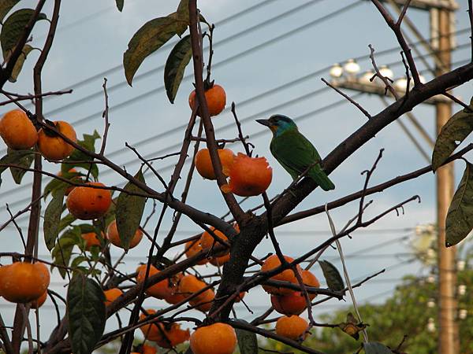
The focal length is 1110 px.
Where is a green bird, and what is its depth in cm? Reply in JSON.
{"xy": [295, 150], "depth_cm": 188.3}
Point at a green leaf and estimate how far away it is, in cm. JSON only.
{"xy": [129, 212], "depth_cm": 163.9}
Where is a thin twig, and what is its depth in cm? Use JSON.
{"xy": [346, 272], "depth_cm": 142.1}
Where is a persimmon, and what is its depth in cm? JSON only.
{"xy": [248, 176], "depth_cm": 143.9}
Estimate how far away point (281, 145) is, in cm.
193.3
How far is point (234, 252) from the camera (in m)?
1.428
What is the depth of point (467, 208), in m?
1.494
